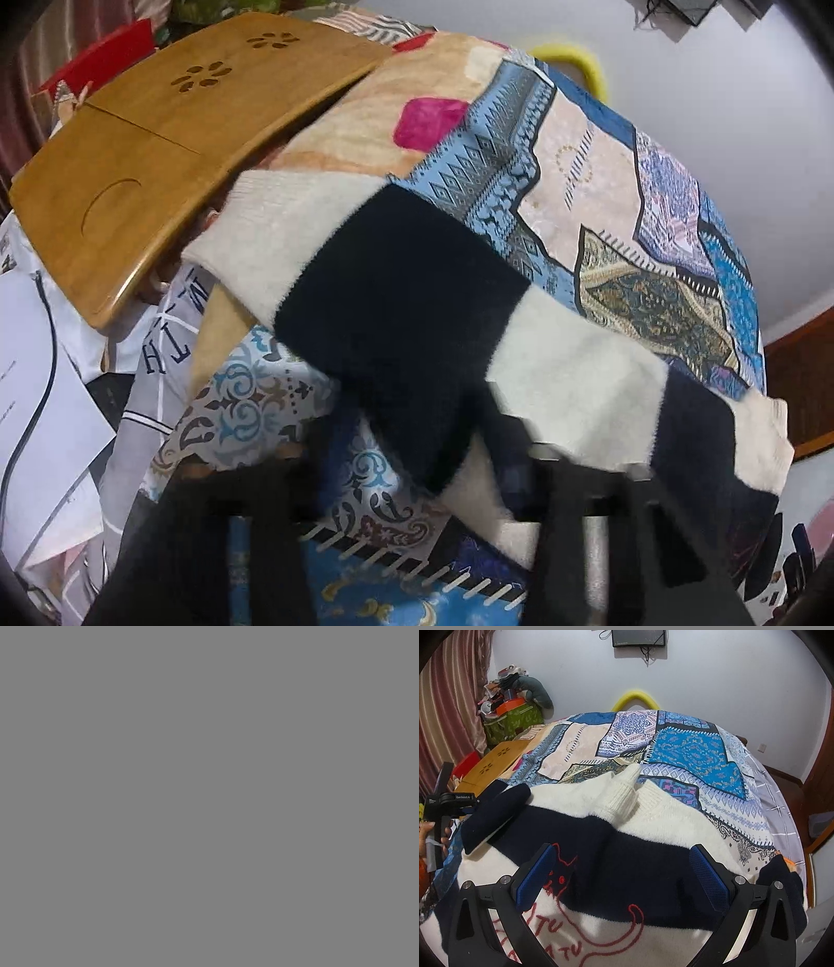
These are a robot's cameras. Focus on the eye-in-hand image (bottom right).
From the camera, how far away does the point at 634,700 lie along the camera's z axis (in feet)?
3.77

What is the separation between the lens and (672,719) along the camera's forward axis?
1.664 feet

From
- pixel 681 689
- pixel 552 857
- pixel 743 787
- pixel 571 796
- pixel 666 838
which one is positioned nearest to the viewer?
pixel 552 857

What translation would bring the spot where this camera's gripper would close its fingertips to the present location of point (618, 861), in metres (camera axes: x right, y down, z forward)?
(-0.004, 0.025, 0.031)

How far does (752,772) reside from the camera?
36.0cm

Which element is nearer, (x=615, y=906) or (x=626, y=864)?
(x=615, y=906)

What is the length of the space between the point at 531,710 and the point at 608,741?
1333 mm

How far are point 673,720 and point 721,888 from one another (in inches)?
22.26

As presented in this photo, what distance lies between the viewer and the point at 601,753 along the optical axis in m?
0.47

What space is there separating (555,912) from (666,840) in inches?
5.76

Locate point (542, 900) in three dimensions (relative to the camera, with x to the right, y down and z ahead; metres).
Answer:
(-0.083, 0.103, 0.130)

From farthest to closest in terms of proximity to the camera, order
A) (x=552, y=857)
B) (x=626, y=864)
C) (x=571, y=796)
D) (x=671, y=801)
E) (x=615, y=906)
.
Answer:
(x=571, y=796), (x=671, y=801), (x=626, y=864), (x=615, y=906), (x=552, y=857)

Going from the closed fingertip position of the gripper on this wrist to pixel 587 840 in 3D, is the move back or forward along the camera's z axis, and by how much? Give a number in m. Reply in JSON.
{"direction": "forward", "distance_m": 0.036}

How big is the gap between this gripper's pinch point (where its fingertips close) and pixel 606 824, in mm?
46

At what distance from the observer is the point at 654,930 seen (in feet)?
0.38

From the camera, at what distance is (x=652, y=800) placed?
0.700 ft

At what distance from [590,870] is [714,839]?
15.9 centimetres

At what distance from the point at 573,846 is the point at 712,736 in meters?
0.51

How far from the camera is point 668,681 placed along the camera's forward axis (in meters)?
0.96

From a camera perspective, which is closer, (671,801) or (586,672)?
(671,801)

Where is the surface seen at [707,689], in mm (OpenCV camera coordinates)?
(684, -903, 907)

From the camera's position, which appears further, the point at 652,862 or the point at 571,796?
the point at 571,796

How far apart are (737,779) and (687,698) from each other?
3.559 feet

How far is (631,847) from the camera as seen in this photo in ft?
0.56

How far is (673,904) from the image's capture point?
133 millimetres

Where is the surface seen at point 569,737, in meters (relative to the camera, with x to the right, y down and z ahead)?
(-0.192, -0.242, 0.538)

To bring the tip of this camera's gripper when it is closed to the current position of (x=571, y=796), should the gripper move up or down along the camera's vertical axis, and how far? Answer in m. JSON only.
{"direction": "up", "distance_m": 0.045}
